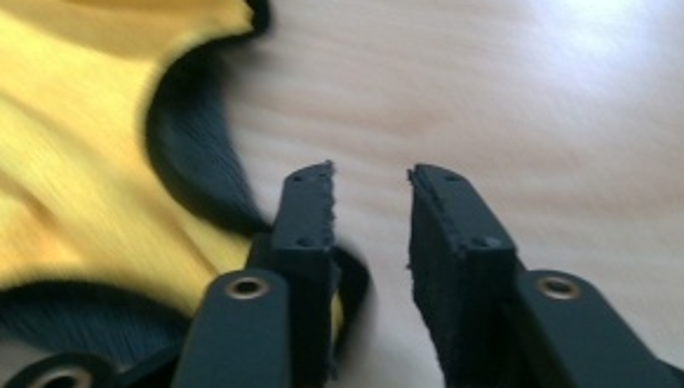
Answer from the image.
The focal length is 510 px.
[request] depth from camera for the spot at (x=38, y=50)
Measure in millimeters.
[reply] 221 millimeters.
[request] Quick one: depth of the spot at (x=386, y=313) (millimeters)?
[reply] 150 millimeters.
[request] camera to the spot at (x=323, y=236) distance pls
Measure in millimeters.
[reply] 77 millimeters.
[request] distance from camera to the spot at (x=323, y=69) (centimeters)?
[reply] 20.8 centimeters.
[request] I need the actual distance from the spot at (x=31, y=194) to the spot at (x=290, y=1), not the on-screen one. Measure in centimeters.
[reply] 13.7 centimeters.
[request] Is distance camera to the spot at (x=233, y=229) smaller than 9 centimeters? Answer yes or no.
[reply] No.
